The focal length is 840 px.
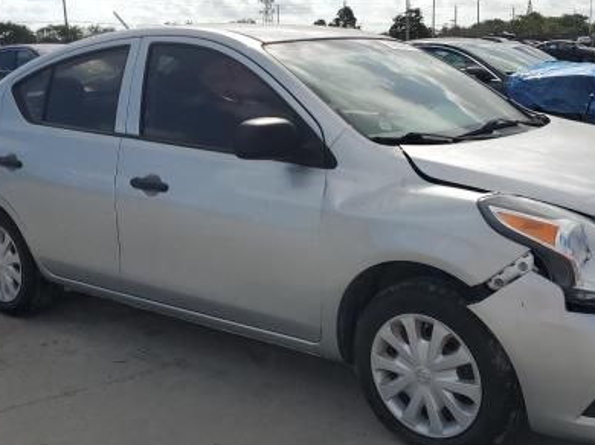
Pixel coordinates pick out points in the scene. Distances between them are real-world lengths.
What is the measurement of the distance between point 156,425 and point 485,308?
155 centimetres

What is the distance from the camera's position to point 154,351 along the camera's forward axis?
14.6 ft

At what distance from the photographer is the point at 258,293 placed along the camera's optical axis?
12.0 ft

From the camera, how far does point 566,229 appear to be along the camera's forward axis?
112 inches

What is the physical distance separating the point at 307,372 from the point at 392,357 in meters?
0.93

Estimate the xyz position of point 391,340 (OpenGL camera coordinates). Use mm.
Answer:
(366, -461, -3242)

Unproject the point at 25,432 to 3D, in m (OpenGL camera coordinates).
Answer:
(-1.16, -0.90, -3.60)

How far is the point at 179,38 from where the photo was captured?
4123 mm

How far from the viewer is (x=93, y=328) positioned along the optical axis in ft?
15.9

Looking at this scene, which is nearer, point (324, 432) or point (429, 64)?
point (324, 432)

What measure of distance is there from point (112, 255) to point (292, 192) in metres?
1.22

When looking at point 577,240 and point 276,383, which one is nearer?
point 577,240

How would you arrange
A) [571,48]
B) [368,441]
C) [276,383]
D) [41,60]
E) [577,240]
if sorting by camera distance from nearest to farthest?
1. [577,240]
2. [368,441]
3. [276,383]
4. [41,60]
5. [571,48]

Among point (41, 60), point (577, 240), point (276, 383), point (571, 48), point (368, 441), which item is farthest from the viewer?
point (571, 48)

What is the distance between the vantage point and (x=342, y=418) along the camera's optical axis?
3.62m

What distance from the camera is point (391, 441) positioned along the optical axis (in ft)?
11.1

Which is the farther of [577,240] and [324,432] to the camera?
[324,432]

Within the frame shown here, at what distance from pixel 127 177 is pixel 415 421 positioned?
6.00 ft

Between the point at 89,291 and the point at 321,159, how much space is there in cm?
177

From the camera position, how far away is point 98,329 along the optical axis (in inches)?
189

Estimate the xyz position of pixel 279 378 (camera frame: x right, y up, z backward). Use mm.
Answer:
(-85, -762, -4062)

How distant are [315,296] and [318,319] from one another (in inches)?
4.1

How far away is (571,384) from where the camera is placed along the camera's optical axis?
9.27 feet
